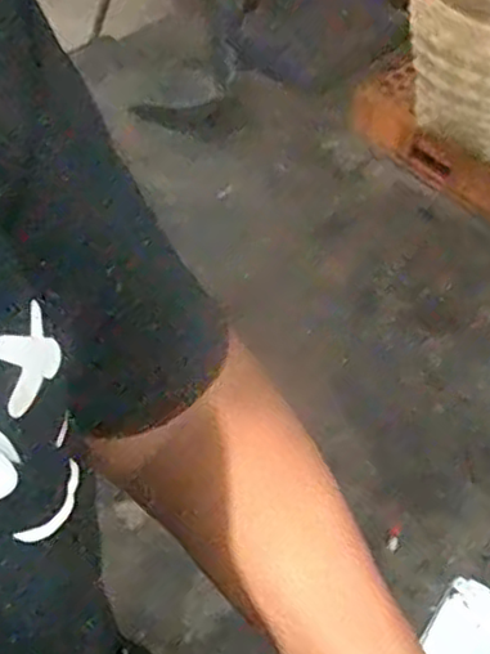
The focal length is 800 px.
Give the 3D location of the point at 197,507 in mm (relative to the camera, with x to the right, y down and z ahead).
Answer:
(-20, 80, 345)

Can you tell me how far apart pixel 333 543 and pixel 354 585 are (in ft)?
0.07

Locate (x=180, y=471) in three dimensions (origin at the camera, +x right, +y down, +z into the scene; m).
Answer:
(-0.027, 0.064, 0.345)

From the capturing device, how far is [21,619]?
0.20 metres

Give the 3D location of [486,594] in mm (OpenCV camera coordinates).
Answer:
(167, 186, 526)

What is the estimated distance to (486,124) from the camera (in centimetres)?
157.0

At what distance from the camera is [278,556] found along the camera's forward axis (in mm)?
339

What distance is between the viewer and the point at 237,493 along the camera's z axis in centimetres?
33.9

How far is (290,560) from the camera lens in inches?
13.33

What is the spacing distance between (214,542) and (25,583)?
143mm

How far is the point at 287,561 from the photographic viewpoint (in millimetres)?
339

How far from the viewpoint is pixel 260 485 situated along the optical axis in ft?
1.12

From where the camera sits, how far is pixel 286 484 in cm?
34.4

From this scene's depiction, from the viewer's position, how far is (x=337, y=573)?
338mm
